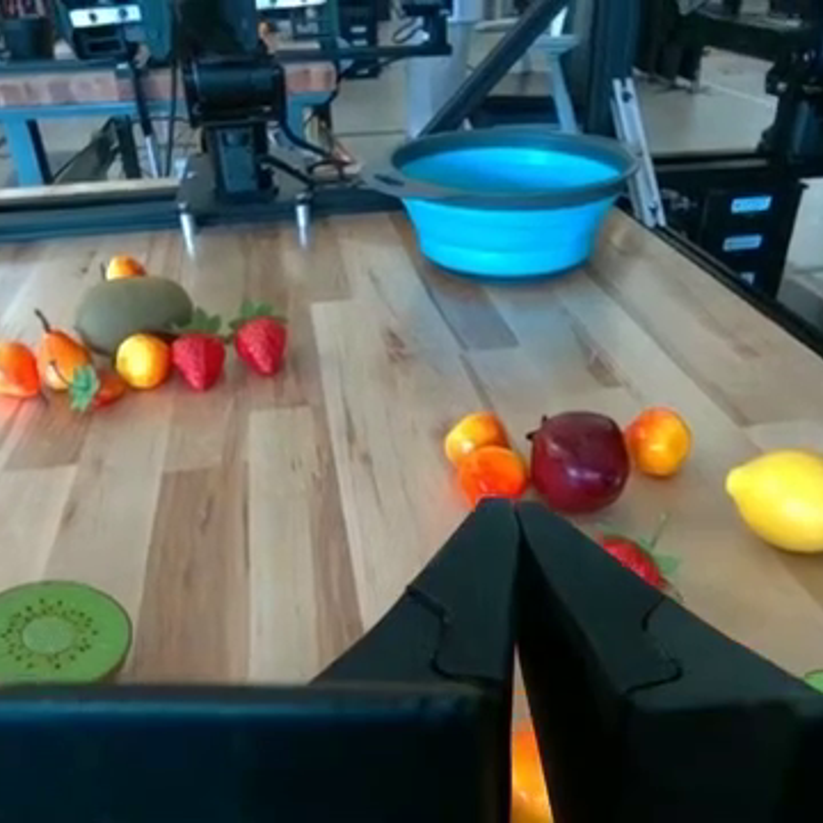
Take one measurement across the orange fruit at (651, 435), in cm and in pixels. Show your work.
Physical size ≈ 3.0 cm
Edges: (636, 420), (679, 463)
Apparent size = sqrt((679 - 636)^2 + (463 - 420)^2) = 61 px
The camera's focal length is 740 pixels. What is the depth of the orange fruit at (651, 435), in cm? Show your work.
Depth = focal length * physical size / apparent size = 740 * 3.0 / 61 = 36.4 cm
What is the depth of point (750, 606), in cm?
30.4
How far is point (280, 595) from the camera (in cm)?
31.3
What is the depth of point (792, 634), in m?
0.291
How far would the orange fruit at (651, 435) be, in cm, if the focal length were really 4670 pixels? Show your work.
Depth = focal length * physical size / apparent size = 4670 * 3.0 / 61 = 229.7 cm
